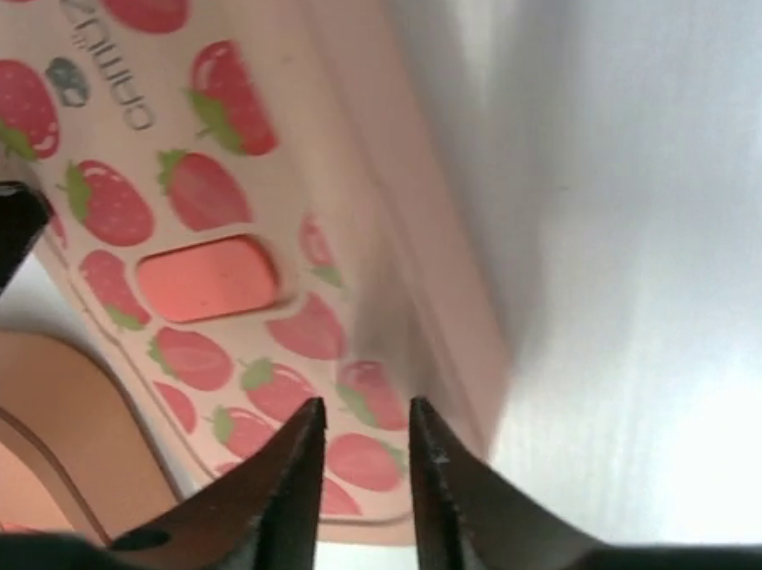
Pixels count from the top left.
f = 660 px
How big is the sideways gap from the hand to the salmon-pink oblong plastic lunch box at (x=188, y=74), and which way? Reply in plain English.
The left-right offset of the salmon-pink oblong plastic lunch box with respect to the end effector is 0.033 m left.
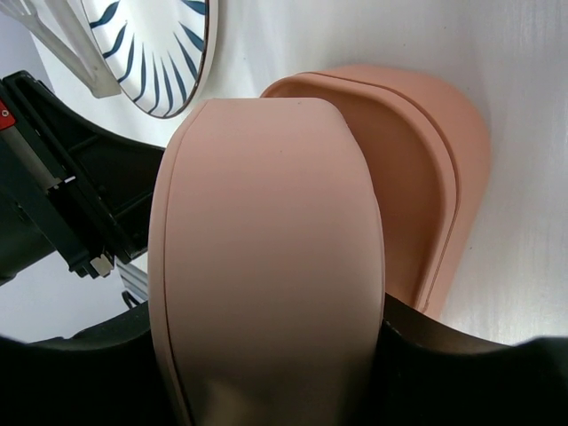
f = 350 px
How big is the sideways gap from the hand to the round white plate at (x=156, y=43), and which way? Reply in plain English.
The left-right offset of the round white plate with respect to the end effector is 0.099 m left.
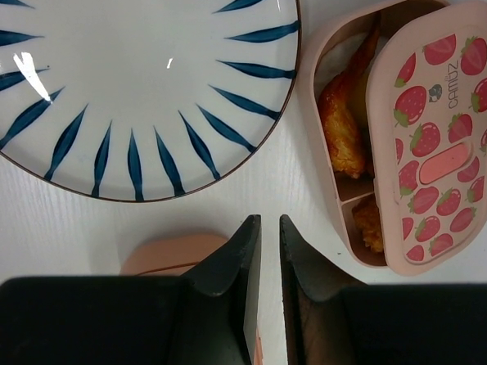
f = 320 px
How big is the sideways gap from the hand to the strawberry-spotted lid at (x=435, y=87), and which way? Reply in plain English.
The left-right offset of the strawberry-spotted lid with respect to the end effector is 0.098 m right.
